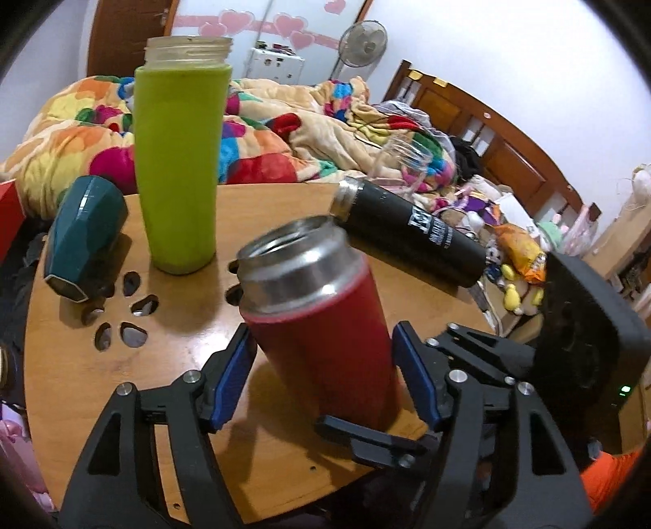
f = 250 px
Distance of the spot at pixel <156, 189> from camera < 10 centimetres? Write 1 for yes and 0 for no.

0

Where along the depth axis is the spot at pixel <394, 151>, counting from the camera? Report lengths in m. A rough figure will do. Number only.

0.28

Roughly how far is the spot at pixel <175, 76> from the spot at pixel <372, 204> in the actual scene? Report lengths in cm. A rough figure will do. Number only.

22

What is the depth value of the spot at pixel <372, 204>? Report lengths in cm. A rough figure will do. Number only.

26

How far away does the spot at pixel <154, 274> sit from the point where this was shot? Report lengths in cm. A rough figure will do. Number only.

18

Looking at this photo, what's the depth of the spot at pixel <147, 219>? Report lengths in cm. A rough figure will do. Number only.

15

